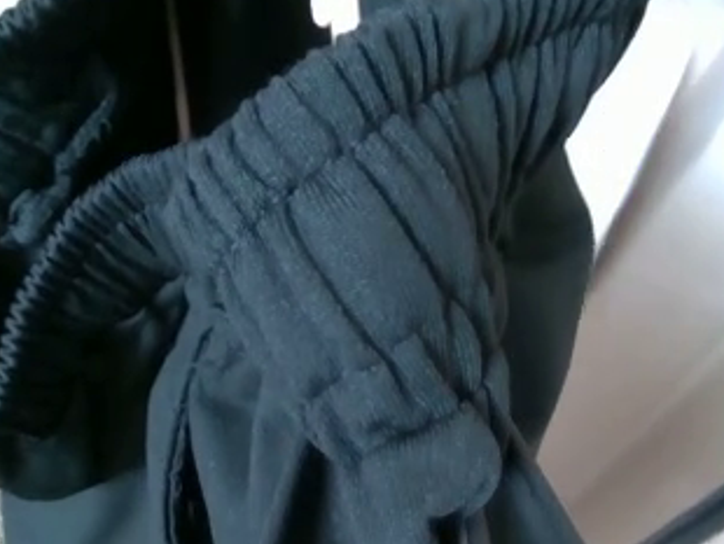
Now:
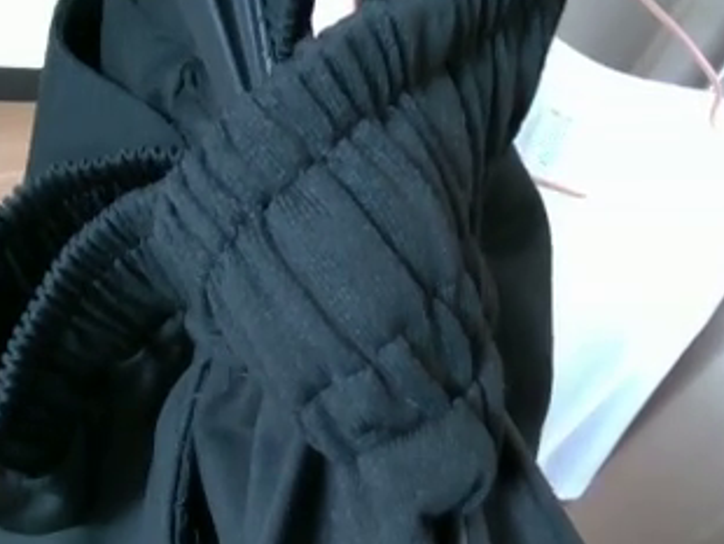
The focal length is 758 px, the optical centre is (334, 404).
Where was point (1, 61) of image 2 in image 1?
out of view
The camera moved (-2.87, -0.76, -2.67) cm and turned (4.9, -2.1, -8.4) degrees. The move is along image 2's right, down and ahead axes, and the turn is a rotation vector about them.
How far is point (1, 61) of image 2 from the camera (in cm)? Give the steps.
Same point in image 1: out of view, so can't triangulate
Estimated depth ≈ 173.5 cm
